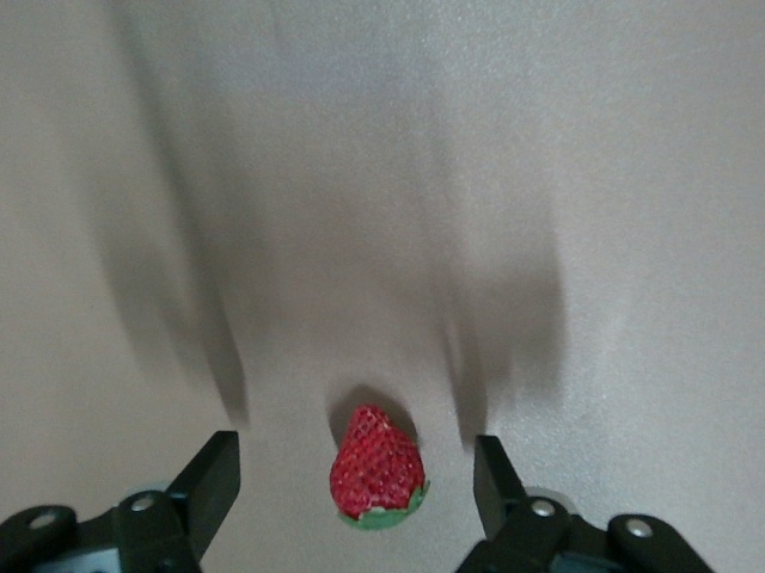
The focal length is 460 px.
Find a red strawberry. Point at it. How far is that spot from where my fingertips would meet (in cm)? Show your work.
Where the fingertips would meet: at (357, 466), depth: about 16.4 cm
Red strawberry: at (377, 469), depth: about 14.0 cm
Forward = object depth - fingertip depth = 14.0 - 16.4 = -2.4 cm
Right of the fingertips: about 0.8 cm
Down from the fingertips: about -0.8 cm
Total distance = sqrt(forward^2 + right^2 + down^2) = sqrt((-2.4)^2 + 0.8^2 + (-0.8)^2) = 2.7 cm
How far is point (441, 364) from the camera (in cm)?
15.1
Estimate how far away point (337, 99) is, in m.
0.14
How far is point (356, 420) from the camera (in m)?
0.15
